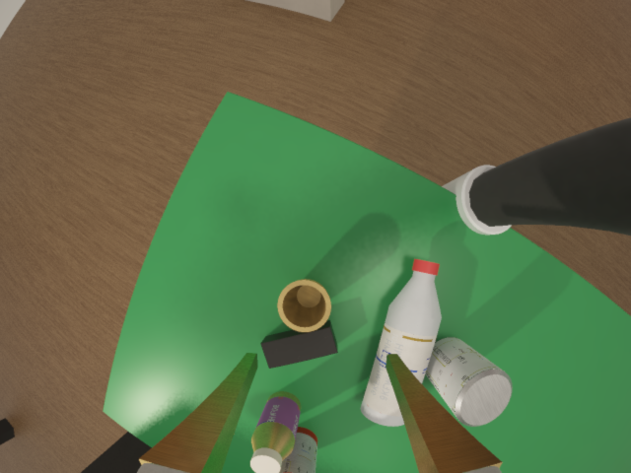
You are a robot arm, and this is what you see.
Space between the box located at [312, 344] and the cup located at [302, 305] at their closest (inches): 0.5 in
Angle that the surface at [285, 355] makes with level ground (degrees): 0 deg
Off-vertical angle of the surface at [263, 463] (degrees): 90 deg
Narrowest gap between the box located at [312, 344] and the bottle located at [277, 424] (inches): 1.9 in
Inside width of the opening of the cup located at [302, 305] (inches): 1.7 in
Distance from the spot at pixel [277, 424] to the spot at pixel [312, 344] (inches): 3.9 in
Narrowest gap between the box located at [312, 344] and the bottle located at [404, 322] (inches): 1.8 in
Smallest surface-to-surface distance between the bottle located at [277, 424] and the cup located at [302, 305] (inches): 4.3 in
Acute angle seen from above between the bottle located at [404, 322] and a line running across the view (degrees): 78 deg
